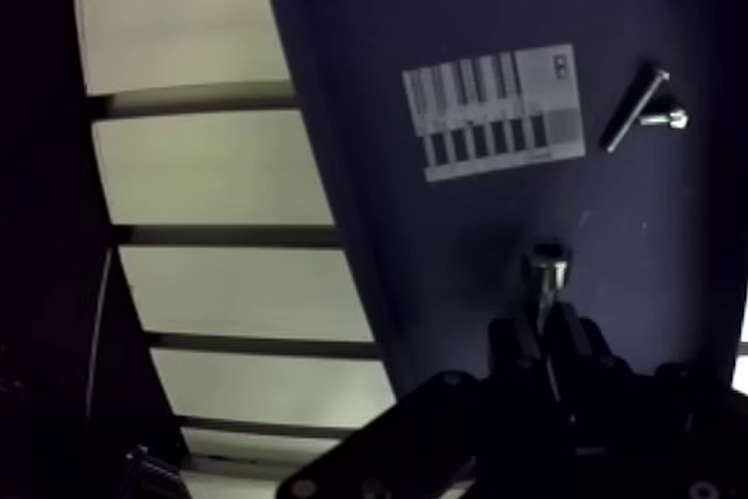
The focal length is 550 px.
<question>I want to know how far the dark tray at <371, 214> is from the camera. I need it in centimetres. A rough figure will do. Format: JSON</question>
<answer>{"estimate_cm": 17}</answer>
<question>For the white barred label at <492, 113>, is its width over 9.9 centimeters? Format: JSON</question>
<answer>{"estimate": false}</answer>
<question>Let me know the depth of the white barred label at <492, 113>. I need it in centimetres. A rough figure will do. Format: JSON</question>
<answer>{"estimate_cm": 16}</answer>
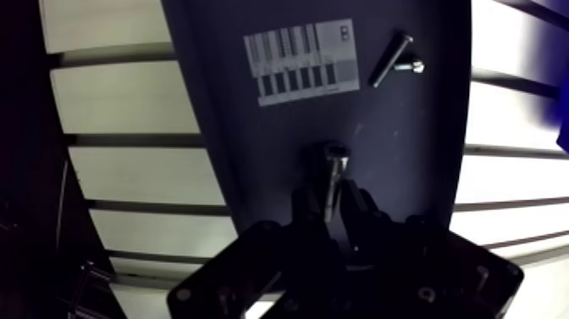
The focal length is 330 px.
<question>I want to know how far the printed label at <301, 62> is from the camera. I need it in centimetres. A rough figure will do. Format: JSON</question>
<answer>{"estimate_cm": 15}</answer>
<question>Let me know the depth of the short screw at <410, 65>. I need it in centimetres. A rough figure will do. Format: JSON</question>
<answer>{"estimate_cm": 14}</answer>
